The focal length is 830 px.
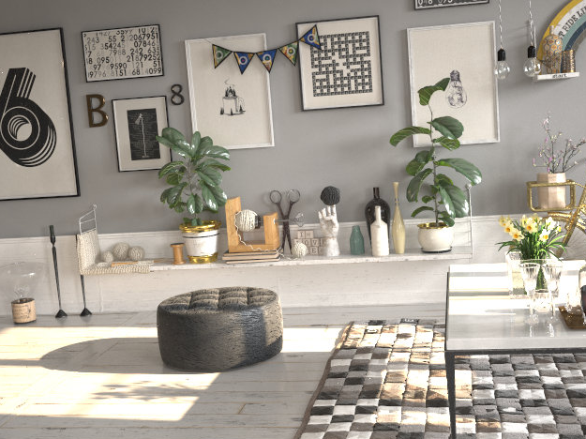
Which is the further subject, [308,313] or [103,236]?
[103,236]

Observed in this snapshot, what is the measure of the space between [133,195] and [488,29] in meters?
2.78

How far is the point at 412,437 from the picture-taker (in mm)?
3431

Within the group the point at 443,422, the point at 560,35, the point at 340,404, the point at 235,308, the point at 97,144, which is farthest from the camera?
the point at 97,144

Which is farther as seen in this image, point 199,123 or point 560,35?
point 199,123

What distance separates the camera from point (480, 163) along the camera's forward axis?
5.63 m

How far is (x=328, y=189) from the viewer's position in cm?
564

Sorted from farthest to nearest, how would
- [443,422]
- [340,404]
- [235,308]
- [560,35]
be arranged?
[560,35] > [235,308] > [340,404] > [443,422]

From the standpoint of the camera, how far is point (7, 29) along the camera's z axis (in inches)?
242

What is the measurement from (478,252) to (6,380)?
314 cm

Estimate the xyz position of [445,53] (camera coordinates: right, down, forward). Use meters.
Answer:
(1.03, -1.11, 5.55)

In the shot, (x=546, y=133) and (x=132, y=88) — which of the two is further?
(x=132, y=88)

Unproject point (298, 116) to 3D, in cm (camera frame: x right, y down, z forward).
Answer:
(4, -72, 582)

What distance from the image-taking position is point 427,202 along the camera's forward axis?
567 cm

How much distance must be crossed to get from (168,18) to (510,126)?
2.51 m

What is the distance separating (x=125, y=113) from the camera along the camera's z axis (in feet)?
19.8

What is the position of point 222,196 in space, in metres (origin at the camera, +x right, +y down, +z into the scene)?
(-0.48, -0.16, 5.69)

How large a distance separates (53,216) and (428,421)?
3712mm

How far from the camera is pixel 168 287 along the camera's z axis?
6.18 metres

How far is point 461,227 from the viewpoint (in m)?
5.71

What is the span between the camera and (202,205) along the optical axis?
564 centimetres

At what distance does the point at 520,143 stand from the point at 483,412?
2448mm

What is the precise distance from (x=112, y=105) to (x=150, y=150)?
1.41 ft
